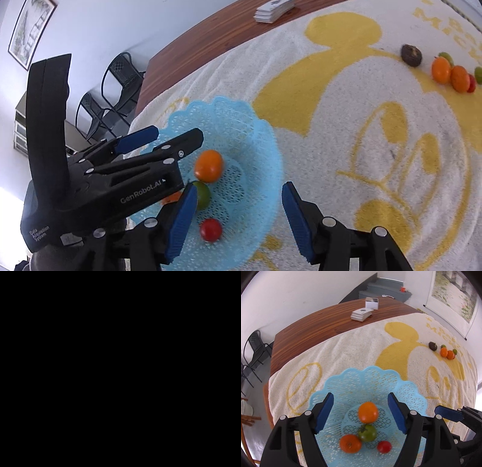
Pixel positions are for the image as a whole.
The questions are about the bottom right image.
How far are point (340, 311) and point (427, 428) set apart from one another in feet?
1.871

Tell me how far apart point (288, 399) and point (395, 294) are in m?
1.727

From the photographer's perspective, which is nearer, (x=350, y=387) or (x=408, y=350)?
(x=350, y=387)

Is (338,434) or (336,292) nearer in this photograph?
(338,434)

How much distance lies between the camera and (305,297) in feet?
3.420

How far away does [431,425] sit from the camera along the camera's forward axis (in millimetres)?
60

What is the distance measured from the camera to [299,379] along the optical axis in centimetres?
21.6

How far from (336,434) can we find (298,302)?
1845mm

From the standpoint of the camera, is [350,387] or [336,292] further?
[336,292]

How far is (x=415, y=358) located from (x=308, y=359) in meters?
0.324

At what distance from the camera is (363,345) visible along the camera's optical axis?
0.921 ft

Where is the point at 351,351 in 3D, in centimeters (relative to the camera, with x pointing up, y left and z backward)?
(4.9, 2.8, -26.4)

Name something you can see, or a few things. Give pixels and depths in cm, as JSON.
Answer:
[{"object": "blue basket", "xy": [361, 376], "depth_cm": 17.8}, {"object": "green fruit", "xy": [367, 433], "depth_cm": 12.7}]

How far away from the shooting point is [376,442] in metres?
0.140

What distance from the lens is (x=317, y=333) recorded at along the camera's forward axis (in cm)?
33.3

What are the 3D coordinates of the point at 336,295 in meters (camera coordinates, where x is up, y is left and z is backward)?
(1.383, 0.461, -1.339)

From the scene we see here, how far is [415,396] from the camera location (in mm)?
148

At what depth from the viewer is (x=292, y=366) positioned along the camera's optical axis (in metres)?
0.235
